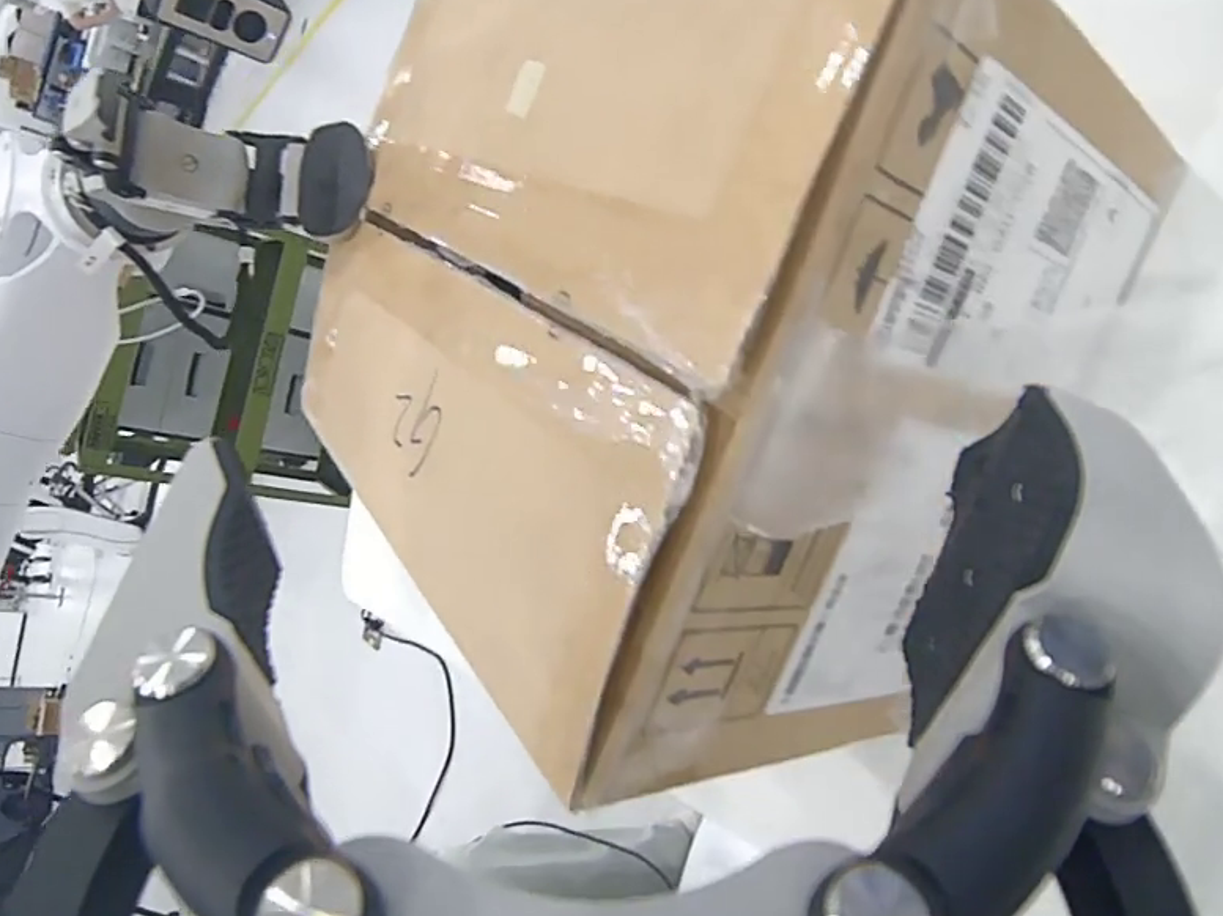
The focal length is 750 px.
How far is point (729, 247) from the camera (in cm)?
17.5
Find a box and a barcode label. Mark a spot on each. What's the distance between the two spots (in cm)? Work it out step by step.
Box: at (716, 205), depth ≈ 18.0 cm
Barcode label: at (1072, 199), depth ≈ 20.8 cm
Difference in the image plane ≈ 10.9 cm
Depth difference = 20.8 − 18.0 = 2.8 cm
Distance = √(difference in the image plane² + depth difference²) = √(10.9² + 2.8²) = 11.3 cm
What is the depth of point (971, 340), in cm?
20.7
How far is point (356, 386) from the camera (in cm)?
35.6
